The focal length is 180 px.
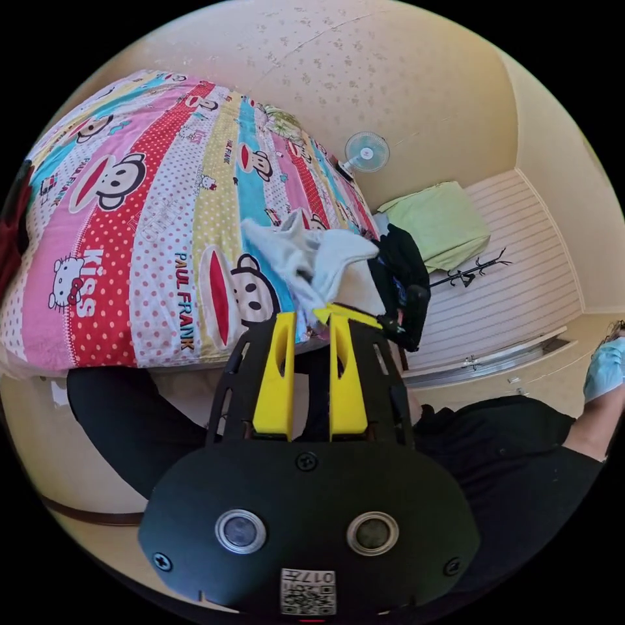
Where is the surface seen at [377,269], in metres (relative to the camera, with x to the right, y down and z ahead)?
(0.274, -0.214, 0.763)

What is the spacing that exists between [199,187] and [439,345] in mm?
2818

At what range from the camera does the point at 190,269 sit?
26.4 centimetres

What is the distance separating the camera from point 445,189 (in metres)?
1.60

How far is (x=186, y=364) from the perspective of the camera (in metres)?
0.26

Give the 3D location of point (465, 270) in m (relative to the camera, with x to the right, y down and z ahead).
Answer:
(1.894, -0.604, 1.796)

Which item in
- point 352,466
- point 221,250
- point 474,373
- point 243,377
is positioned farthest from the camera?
point 474,373

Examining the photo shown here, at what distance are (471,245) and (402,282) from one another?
175.0cm

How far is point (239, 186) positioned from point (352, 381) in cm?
57.1

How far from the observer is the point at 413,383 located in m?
1.73

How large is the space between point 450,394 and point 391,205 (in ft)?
7.30

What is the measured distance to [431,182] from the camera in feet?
5.43

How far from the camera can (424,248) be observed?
6.054 feet

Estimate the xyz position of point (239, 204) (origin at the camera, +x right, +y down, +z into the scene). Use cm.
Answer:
(-19.2, -29.2, 39.3)

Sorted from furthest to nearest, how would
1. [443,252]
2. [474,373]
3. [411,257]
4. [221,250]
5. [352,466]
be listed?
1. [443,252]
2. [474,373]
3. [411,257]
4. [221,250]
5. [352,466]

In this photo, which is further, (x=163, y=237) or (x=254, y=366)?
(x=163, y=237)

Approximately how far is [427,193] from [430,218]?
37.8cm

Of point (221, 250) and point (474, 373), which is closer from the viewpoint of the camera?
point (221, 250)

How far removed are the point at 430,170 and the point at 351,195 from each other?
140.7cm

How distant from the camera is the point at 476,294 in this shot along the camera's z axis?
5.939 ft

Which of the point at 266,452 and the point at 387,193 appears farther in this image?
the point at 387,193

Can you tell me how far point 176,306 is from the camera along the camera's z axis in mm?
234

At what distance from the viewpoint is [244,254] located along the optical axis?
0.36 metres
